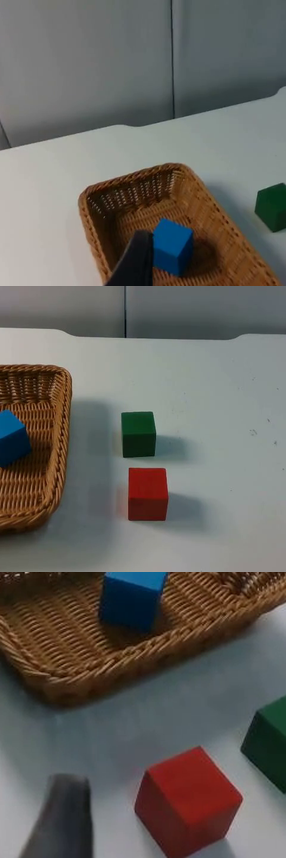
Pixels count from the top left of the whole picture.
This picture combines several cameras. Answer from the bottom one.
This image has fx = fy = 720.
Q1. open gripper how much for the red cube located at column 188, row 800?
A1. ~6.7cm.

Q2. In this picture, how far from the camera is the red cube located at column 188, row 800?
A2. ~48.5cm.

